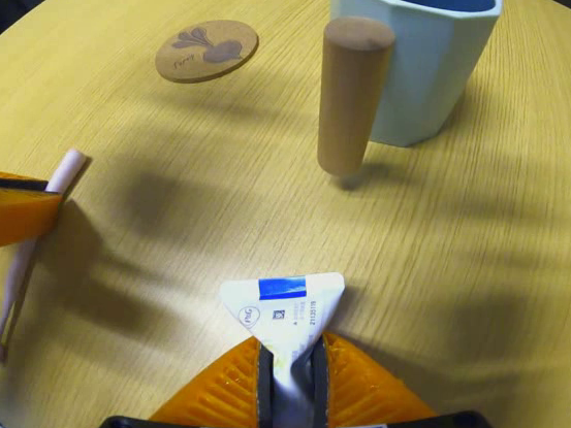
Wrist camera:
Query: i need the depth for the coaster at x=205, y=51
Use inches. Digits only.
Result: 8.6
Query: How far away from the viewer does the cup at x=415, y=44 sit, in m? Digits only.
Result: 0.106
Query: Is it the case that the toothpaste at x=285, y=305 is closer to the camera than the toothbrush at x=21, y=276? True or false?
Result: True
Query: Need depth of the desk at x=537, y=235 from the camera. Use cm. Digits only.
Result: 14.8
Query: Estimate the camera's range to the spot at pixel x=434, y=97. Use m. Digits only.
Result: 0.136
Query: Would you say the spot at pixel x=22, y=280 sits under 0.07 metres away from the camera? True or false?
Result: False
